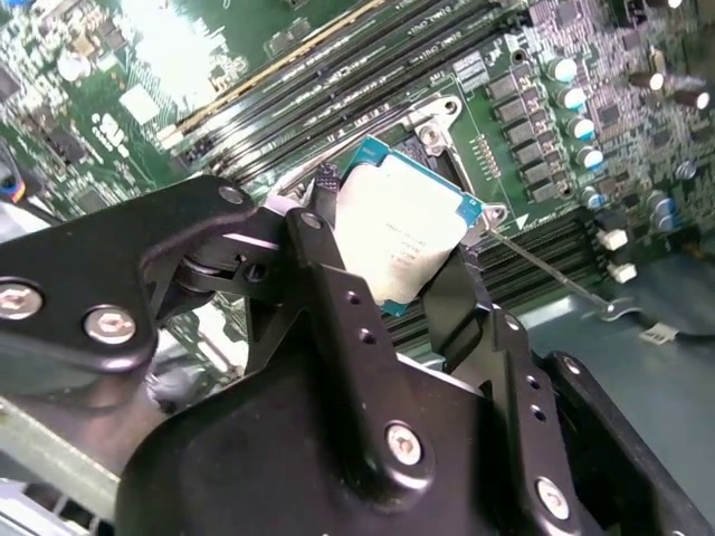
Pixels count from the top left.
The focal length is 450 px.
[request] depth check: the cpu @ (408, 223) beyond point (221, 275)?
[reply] yes
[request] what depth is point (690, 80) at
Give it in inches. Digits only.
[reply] 7.0
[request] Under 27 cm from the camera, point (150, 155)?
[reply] yes
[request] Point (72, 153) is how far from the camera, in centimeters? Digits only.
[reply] 20.1
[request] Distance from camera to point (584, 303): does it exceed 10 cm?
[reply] yes
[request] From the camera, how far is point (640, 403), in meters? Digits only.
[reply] 0.174
